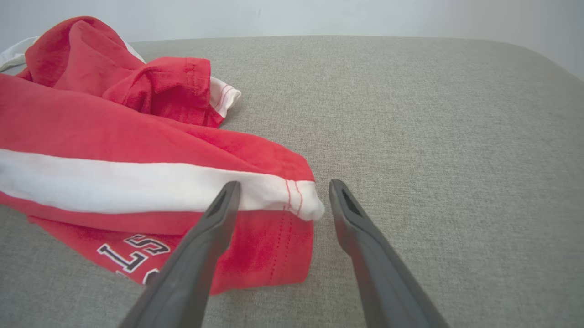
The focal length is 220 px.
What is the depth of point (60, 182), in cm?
11.2
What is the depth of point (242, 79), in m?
0.239
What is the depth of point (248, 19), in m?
0.494
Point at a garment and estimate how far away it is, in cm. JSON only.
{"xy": [120, 161], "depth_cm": 11.7}
